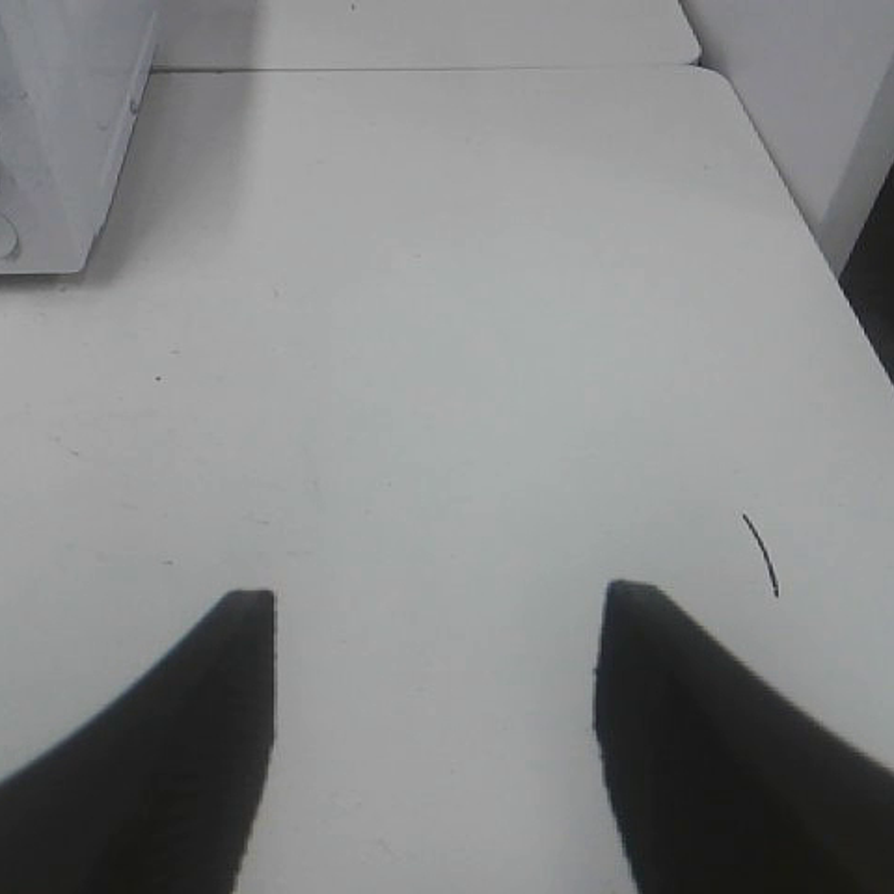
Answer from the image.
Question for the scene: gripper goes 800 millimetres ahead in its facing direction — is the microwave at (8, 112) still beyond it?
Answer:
no
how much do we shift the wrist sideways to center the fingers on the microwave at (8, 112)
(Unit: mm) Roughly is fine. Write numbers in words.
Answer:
left by one hundred eighty-seven millimetres
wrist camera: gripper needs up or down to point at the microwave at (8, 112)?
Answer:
up
